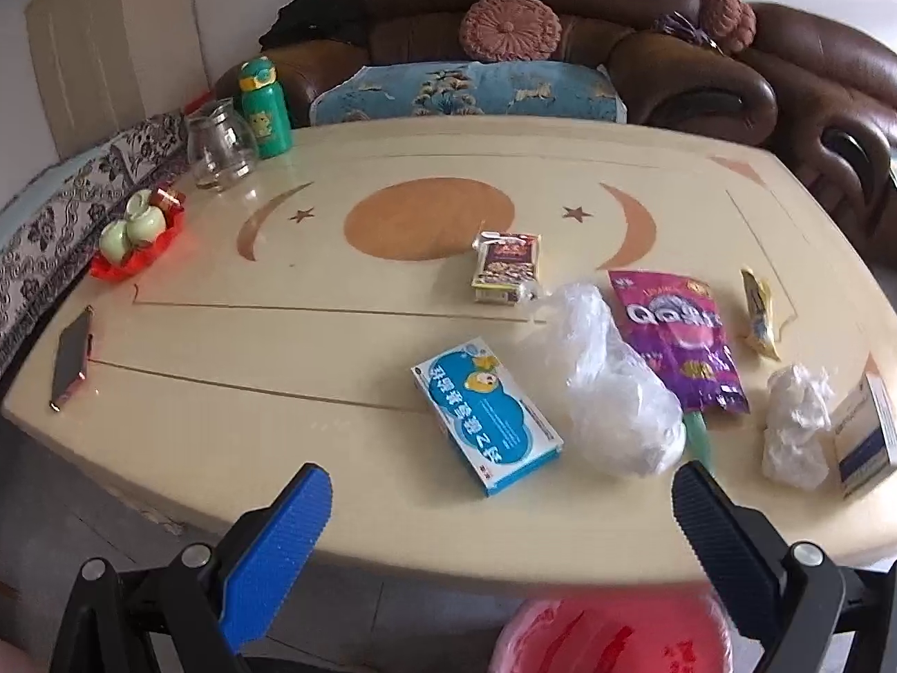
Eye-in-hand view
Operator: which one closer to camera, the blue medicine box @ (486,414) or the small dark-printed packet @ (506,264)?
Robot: blue medicine box
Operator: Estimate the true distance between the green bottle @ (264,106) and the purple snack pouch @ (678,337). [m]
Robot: 0.773
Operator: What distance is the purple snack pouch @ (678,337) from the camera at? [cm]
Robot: 32.6
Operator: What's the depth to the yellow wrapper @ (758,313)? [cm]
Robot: 34.6
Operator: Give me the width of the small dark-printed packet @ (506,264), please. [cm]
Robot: 5.9
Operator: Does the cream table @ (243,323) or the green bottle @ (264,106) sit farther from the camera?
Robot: green bottle
